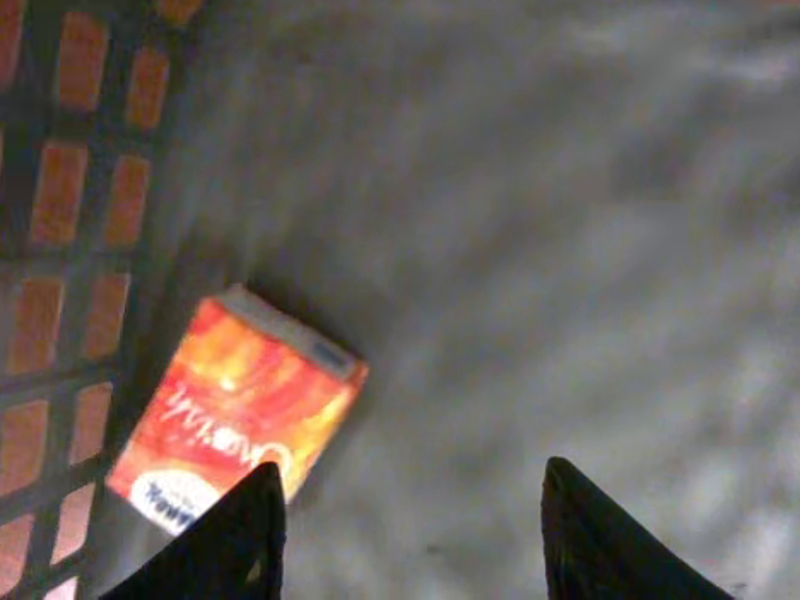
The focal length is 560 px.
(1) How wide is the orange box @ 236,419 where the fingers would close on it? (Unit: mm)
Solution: About 52mm.
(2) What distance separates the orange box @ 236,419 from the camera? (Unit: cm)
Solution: About 16.3cm.
